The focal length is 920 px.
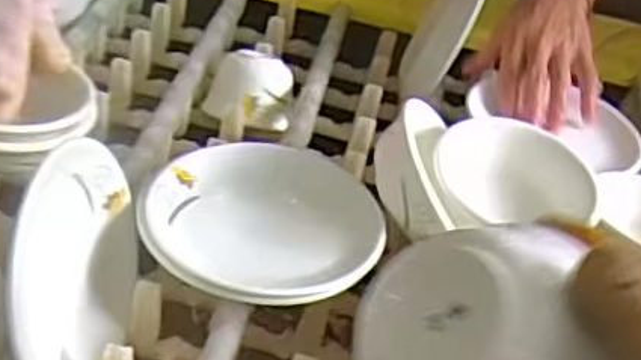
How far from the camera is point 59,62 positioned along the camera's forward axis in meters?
0.643

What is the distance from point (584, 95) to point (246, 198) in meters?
0.333

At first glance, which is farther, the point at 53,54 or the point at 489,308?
the point at 53,54

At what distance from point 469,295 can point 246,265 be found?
23.7cm

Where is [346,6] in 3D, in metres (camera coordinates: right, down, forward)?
(0.025, -0.169, 0.899)

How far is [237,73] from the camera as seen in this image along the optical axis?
77.6cm

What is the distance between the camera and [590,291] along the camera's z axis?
0.326m

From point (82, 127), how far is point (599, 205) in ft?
1.184

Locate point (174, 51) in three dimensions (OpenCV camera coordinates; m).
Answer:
(-0.137, -0.121, 0.872)

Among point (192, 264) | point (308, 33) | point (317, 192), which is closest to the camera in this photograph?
point (192, 264)

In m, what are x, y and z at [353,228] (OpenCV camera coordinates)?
(0.022, 0.031, 0.598)

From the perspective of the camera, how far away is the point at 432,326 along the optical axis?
34.8 cm

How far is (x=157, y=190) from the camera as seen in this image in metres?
0.587

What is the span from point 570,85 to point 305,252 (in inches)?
12.46

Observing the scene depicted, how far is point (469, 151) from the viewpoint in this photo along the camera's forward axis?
0.639m

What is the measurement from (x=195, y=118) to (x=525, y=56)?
28.6 centimetres

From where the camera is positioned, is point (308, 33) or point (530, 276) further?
point (308, 33)

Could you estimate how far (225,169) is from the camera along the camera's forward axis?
24.41 inches

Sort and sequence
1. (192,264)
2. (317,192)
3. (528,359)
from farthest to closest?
(317,192) > (192,264) > (528,359)

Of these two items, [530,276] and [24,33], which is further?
[24,33]

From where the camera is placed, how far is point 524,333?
1.075 feet

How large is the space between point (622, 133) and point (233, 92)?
0.331 metres

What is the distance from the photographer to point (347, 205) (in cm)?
61.2
